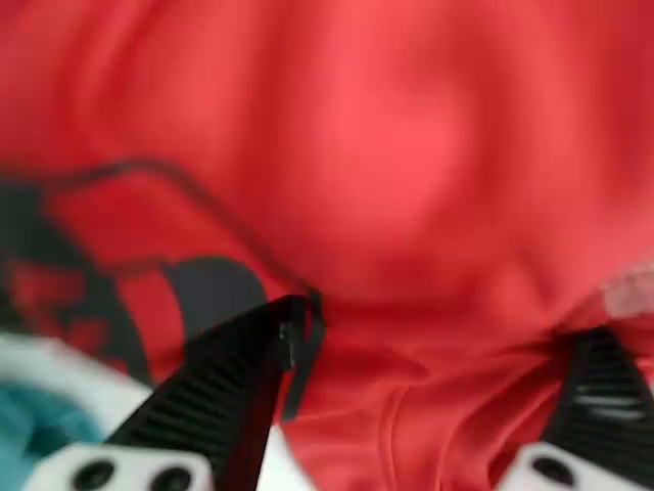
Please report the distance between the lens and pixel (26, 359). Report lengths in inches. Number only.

6.6

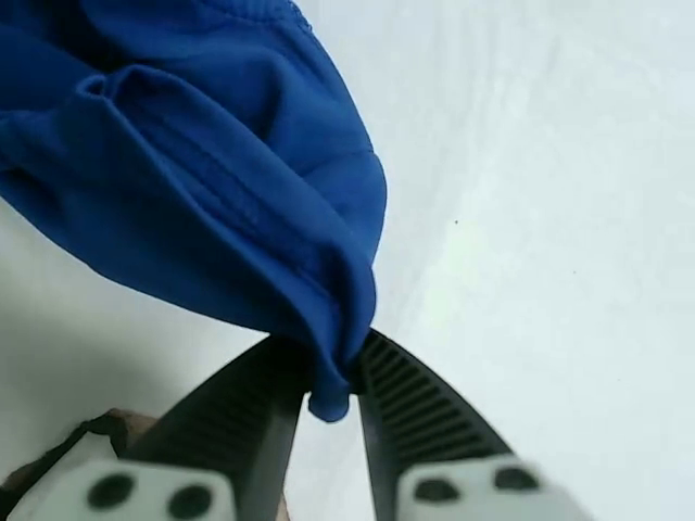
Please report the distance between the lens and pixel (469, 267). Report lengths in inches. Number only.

7.8

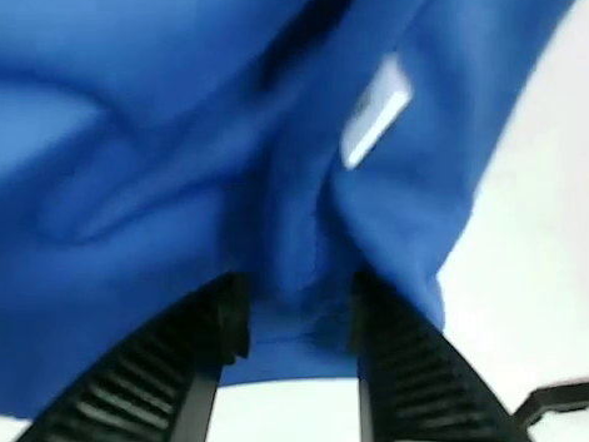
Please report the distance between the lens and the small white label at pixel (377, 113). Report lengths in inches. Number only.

4.8

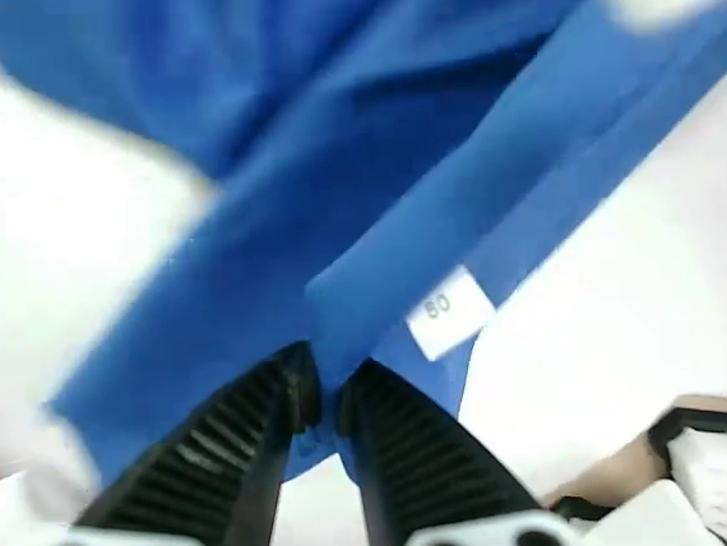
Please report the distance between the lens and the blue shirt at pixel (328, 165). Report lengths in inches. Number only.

6.4

